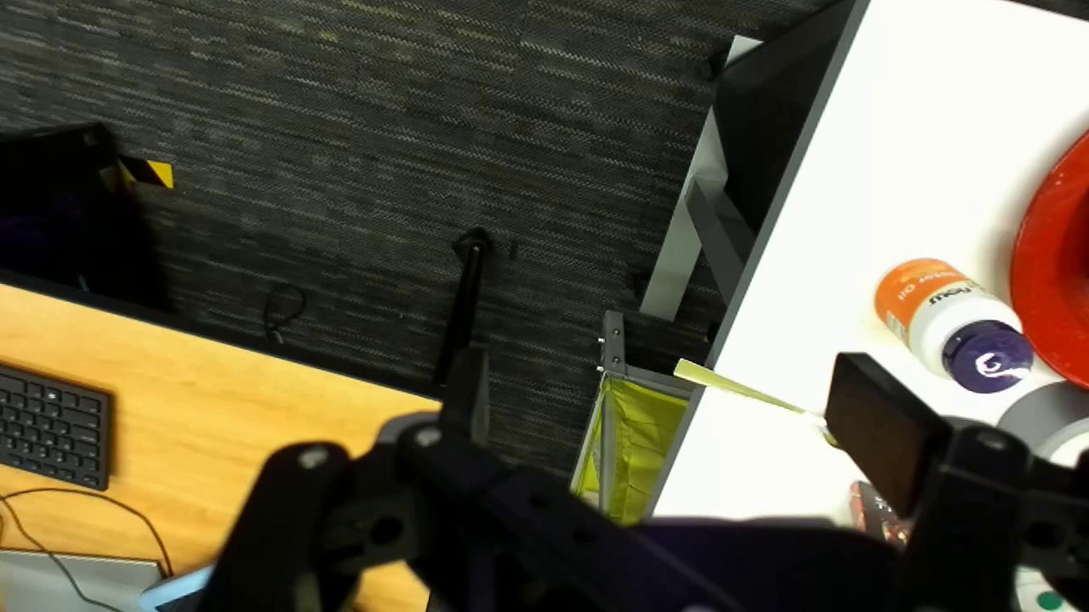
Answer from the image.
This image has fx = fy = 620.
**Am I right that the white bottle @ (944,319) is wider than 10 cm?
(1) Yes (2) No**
(2) No

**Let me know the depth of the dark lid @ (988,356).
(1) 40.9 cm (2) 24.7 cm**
(1) 40.9 cm

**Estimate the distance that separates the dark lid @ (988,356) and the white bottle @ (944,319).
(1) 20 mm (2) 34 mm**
(2) 34 mm

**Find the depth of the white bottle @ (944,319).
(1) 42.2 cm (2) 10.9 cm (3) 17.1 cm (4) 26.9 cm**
(1) 42.2 cm

